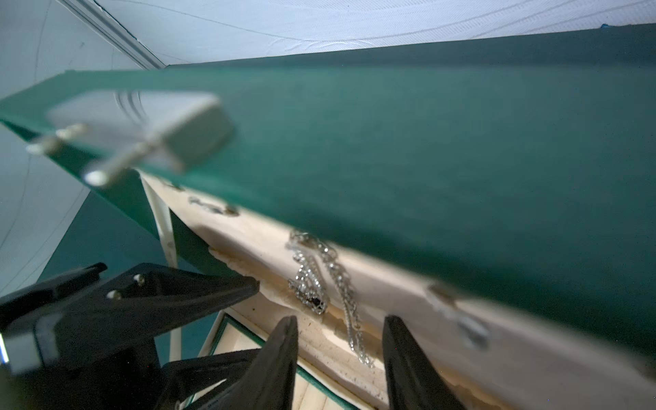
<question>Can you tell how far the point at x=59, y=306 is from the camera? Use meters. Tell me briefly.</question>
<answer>Depth: 0.104m.</answer>
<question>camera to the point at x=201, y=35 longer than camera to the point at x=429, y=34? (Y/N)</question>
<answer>Y</answer>
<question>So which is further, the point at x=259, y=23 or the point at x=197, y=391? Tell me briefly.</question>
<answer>Looks like the point at x=259, y=23.</answer>
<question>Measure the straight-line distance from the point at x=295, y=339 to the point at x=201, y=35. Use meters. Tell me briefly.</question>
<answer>Around 0.514m.</answer>
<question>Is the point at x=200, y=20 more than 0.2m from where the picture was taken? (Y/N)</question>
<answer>Y</answer>
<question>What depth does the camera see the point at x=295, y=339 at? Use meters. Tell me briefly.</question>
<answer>Roughly 0.092m.</answer>
